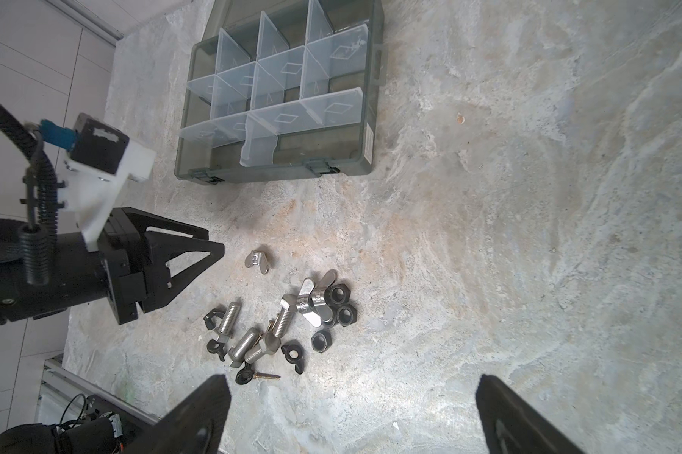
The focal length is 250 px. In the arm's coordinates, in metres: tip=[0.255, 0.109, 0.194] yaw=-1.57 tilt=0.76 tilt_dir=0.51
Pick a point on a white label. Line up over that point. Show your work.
White label: at (369, 133)
Going straight down, the gripper lands at: (424, 327)
Offset right in the picture ≈ -0.043 m
Offset up in the picture ≈ 0.192 m
Picture right, in the arm's axes = (cos(yaw), sin(yaw)) = (cos(-1.57), sin(-1.57)) = (0.001, -1.000)
Picture up, in the arm's axes = (-sin(yaw), cos(yaw)) = (1.000, 0.001)
Move = offset right * picture right + offset up * picture up = -0.043 * (0.001, -1.000) + 0.192 * (1.000, 0.001) = (0.192, 0.043) m
New position = tip + move = (0.255, 0.109) + (0.192, 0.043) = (0.447, 0.152) m
Distance to move = sqrt(0.192^2 + 0.043^2) = 0.197 m
Lined up before the move (within 0.02 m)? 0.197 >= 0.02, so no
